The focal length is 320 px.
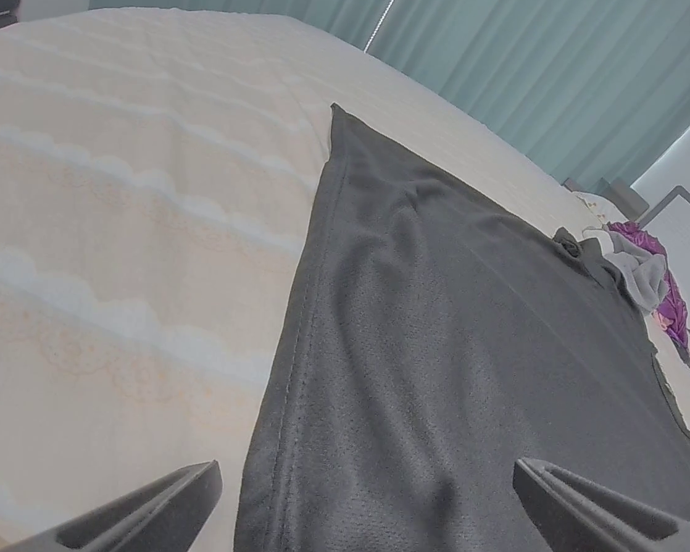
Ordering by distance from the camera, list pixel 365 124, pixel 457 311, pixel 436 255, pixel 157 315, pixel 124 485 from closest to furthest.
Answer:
1. pixel 124 485
2. pixel 157 315
3. pixel 457 311
4. pixel 436 255
5. pixel 365 124

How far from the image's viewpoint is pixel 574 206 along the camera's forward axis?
0.963 m

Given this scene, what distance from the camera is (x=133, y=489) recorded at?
75 mm

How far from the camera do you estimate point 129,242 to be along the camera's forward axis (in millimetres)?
128

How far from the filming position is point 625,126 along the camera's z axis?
1.313 meters

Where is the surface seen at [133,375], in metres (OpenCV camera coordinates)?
(-0.073, 0.032, 0.096)

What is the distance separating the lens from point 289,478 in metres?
0.091

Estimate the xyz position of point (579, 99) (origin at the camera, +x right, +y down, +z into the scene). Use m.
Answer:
(1.180, -0.950, 1.300)

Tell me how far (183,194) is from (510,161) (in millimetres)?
899

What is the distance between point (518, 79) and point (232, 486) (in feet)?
6.050

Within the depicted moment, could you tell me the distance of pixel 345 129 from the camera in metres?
0.298

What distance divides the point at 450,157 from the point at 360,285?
38.3 centimetres

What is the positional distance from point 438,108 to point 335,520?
0.909 m

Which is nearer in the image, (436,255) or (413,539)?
(413,539)

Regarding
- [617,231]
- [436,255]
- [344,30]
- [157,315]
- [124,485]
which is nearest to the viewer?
[124,485]

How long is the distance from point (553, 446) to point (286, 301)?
173 mm

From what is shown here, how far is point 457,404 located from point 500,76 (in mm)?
1742

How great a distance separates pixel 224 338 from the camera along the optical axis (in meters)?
0.121

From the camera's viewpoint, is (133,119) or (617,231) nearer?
(133,119)

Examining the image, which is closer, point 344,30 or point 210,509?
point 210,509

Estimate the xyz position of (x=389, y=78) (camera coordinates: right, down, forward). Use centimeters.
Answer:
(10.7, -50.9, 75.6)

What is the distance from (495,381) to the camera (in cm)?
16.2

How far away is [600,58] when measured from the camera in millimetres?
1135
